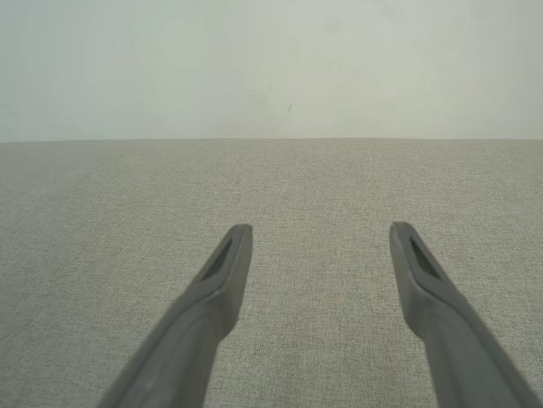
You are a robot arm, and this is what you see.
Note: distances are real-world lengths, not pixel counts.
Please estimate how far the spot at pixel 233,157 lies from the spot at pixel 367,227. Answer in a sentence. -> My estimate is 218 mm.
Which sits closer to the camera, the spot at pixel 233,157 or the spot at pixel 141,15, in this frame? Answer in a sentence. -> The nearer one is the spot at pixel 233,157.
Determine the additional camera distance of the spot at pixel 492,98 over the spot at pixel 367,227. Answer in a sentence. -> The spot at pixel 492,98 sits 272 mm further back.
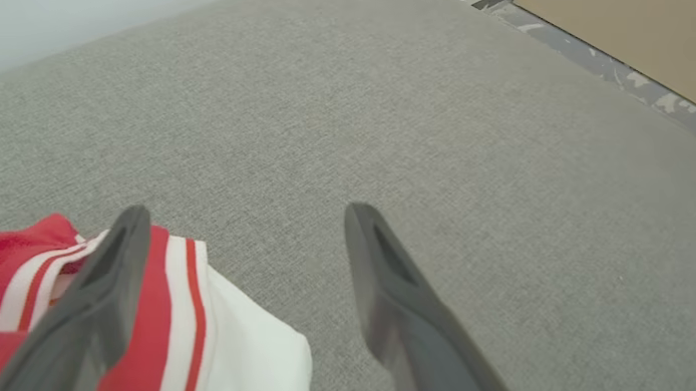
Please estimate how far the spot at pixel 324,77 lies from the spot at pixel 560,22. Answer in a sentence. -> My estimate is 1059 mm.
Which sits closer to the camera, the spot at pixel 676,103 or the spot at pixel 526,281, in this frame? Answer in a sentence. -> The nearer one is the spot at pixel 526,281.
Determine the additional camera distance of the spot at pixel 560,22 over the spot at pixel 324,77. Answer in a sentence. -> The spot at pixel 560,22 sits 879 mm further back.
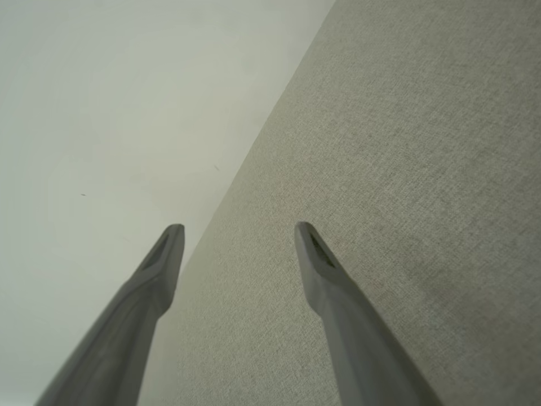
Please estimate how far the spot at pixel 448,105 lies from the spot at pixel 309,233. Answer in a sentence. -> My estimate is 130 mm.
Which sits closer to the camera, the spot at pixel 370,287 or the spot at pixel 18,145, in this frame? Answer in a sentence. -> The nearer one is the spot at pixel 370,287.
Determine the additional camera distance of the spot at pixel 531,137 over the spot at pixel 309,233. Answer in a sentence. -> The spot at pixel 531,137 sits 28 mm further back.
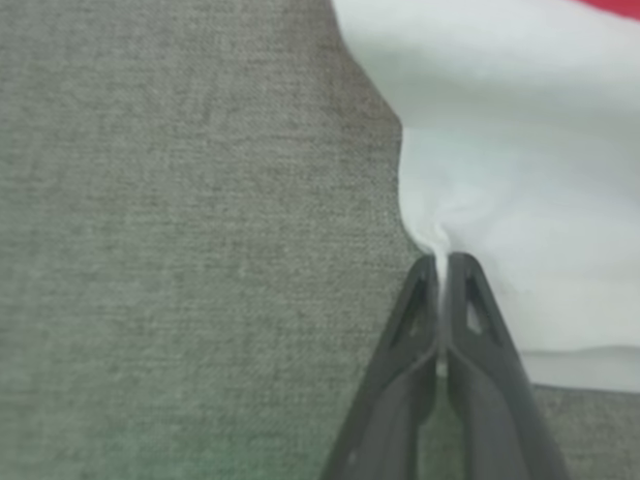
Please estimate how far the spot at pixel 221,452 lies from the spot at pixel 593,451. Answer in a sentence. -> My estimate is 70 mm.
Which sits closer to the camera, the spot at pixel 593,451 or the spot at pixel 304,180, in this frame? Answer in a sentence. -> The nearer one is the spot at pixel 593,451.
